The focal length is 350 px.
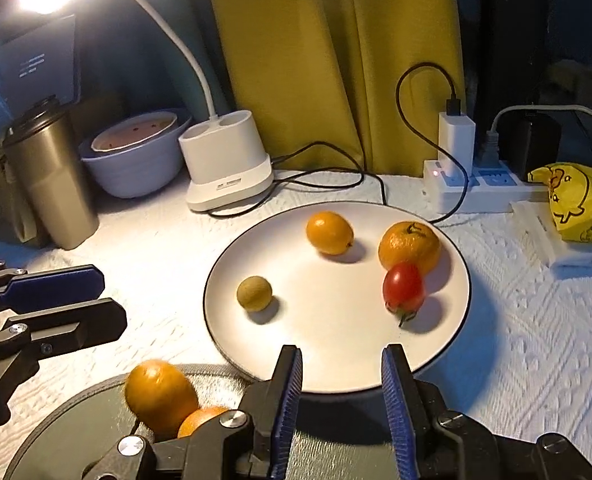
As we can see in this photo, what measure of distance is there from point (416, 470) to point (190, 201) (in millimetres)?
355

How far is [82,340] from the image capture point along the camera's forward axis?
118mm

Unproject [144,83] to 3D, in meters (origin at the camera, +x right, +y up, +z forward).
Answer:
(-0.234, 0.236, 0.451)

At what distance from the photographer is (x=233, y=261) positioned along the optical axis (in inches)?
10.26

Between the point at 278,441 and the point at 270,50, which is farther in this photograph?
the point at 270,50

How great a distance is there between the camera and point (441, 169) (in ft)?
1.079

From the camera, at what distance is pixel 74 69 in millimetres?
390

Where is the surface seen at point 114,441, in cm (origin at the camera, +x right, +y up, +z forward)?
(-11.9, -12.2, 16.9)

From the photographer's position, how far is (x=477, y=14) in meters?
0.284

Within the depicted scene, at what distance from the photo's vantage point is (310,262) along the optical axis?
271mm

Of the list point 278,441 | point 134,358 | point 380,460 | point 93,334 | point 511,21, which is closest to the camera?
point 278,441

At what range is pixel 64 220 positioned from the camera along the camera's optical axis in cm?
33.4

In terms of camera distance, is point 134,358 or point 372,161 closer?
point 134,358

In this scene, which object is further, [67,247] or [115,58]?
[115,58]

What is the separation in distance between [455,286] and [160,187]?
0.364 metres

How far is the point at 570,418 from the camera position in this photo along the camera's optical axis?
131mm

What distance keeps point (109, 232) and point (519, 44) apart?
51.0 cm

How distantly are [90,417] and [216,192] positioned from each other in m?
0.258

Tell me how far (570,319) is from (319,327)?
18.2cm

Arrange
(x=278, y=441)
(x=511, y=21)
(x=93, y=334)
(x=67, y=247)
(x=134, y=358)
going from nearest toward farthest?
(x=278, y=441), (x=93, y=334), (x=134, y=358), (x=511, y=21), (x=67, y=247)

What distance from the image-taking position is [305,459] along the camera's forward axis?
0.153 meters

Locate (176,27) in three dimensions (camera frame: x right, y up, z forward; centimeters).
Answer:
(-13.6, 22.9, 30.6)

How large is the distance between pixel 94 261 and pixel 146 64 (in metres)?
0.298
